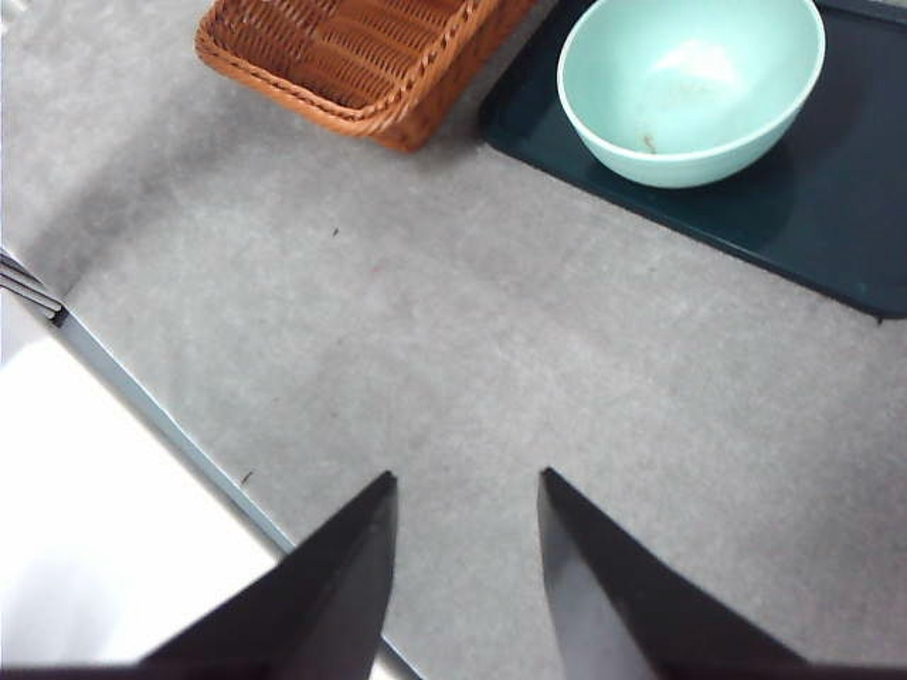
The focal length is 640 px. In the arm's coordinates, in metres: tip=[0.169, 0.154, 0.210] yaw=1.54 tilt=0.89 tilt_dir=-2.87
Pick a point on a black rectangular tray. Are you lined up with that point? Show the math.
Black rectangular tray: pixel (814, 213)
Where the gripper would land if it went straight down: (612, 586)
Gap right in the picture ≈ 0.115 m
Gap up in the picture ≈ 0.168 m
Picture right, in the arm's axes = (cos(yaw), sin(yaw)) = (cos(1.54), sin(1.54)) = (0.031, 1.000)
Picture up, in the arm's axes = (-sin(yaw), cos(yaw)) = (-1.000, 0.031)
Move = gap right × picture right + gap up × picture up = 0.115 × (0.031, 1.000) + 0.168 × (-1.000, 0.031) = (-0.164, 0.120) m
Target = tip + move = (0.169, 0.154) + (-0.164, 0.120) = (0.005, 0.274) m
Distance to move = √((-0.164)² + 0.120²) = 0.203 m
Lined up (within 0.02 m)? 0.203 ≥ 0.02, so no
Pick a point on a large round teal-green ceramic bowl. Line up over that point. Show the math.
Large round teal-green ceramic bowl: pixel (678, 91)
Where the gripper would land if it went straight down: (612, 586)
Gap right in the picture ≈ 0.064 m
Gap up in the picture ≈ 0.259 m
Picture right, in the arm's axes = (cos(yaw), sin(yaw)) = (cos(1.54), sin(1.54)) = (0.031, 1.000)
Picture up, in the arm's axes = (-sin(yaw), cos(yaw)) = (-1.000, 0.031)
Move = gap right × picture right + gap up × picture up = 0.064 × (0.031, 1.000) + 0.259 × (-1.000, 0.031) = (-0.257, 0.072) m
Target = tip + move = (0.169, 0.154) + (-0.257, 0.072) = (-0.088, 0.226) m
Distance to move = √((-0.257)² + 0.072²) = 0.267 m
Already lined up (within 0.02 m)? 0.267 ≥ 0.02, so no
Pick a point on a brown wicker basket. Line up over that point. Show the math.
Brown wicker basket: pixel (376, 70)
Where the gripper would land if it went straight down: (612, 586)
Gap right in the picture ≈ -0.122 m
Gap up in the picture ≈ 0.331 m
Picture right, in the arm's axes = (cos(yaw), sin(yaw)) = (cos(1.54), sin(1.54)) = (0.031, 1.000)
Picture up, in the arm's axes = (-sin(yaw), cos(yaw)) = (-1.000, 0.031)
Move = gap right × picture right + gap up × picture up = -0.122 × (0.031, 1.000) + 0.331 × (-1.000, 0.031) = (-0.335, -0.112) m
Target = tip + move = (0.169, 0.154) + (-0.335, -0.112) = (-0.166, 0.042) m
Distance to move = √((-0.335)² + (-0.112)²) = 0.353 m
Already lined up (within 0.02 m)? 0.353 ≥ 0.02, so no
